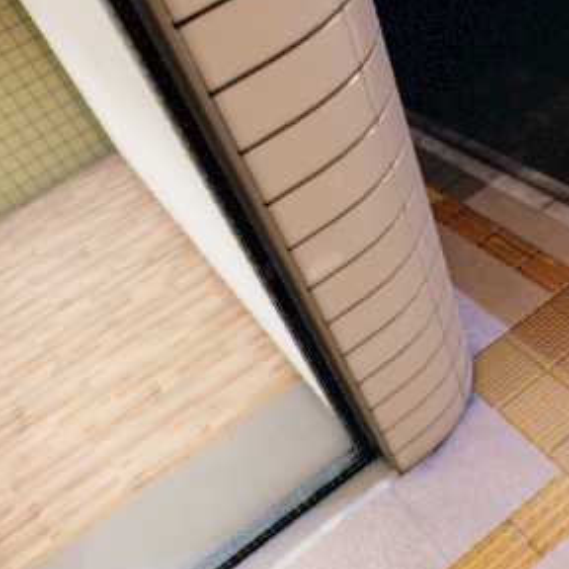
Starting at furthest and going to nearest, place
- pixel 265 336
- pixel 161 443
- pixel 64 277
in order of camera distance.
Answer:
pixel 64 277 > pixel 265 336 > pixel 161 443

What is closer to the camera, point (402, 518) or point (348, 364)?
point (348, 364)

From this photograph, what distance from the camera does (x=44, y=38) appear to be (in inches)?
358

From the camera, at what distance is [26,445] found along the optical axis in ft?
20.6

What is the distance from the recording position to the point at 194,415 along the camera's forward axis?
224 inches

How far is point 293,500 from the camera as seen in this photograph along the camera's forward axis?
459cm

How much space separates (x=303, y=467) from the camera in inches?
191

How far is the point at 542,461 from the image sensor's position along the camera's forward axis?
4113 mm

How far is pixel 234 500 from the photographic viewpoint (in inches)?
193

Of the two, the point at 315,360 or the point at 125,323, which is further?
the point at 125,323

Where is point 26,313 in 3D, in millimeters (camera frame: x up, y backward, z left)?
(-353, -7933, 2983)

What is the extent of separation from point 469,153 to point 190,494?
15.8ft

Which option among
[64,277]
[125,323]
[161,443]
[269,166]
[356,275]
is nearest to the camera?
[269,166]

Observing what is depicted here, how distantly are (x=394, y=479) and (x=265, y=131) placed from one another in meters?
2.84

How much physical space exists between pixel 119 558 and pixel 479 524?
2728 millimetres

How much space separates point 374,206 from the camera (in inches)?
126

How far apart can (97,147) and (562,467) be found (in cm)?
830

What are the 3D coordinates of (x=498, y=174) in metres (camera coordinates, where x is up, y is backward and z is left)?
(1.15, -6.44, -2.28)

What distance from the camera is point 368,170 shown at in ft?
10.2

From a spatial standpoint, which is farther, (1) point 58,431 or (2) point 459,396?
(1) point 58,431

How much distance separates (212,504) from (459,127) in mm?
5339

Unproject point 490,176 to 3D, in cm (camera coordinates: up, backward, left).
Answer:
(113, -646, -220)

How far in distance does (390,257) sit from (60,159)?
7.75 metres
